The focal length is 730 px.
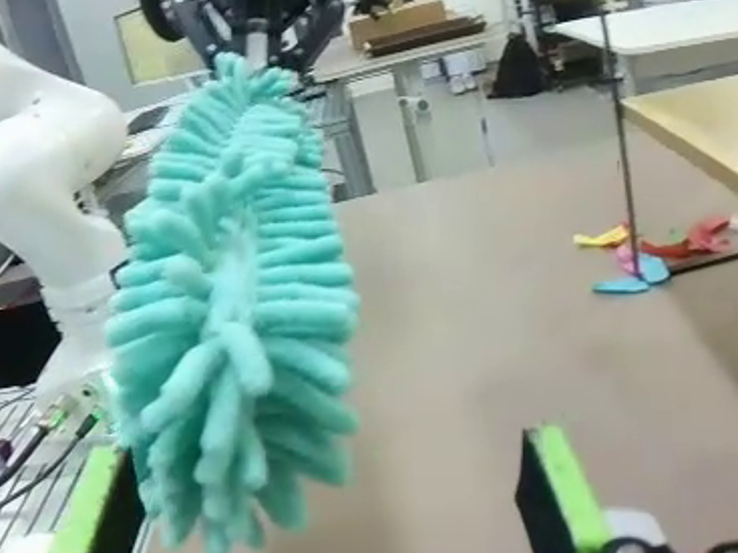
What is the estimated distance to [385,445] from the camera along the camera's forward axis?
1.711ft

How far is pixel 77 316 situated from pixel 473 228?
0.49 m

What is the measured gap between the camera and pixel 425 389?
58.1 centimetres

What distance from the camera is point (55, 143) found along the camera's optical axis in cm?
73.6

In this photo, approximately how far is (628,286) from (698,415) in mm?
205

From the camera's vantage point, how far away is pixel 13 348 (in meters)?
2.12

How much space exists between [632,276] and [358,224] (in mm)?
483

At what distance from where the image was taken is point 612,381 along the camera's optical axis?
509 mm

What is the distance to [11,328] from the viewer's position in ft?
6.88

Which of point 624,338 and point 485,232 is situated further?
point 485,232

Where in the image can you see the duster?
(240,288)

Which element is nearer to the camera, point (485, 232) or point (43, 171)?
point (43, 171)

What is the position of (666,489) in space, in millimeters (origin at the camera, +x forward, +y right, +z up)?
(390, 173, -122)

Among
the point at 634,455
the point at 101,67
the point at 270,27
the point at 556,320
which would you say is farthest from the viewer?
the point at 101,67

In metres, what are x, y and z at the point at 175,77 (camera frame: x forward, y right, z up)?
(3.082, -0.844, 0.882)

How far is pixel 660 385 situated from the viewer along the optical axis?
484mm

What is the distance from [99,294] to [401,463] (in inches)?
18.41

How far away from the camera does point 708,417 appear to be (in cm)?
43.5
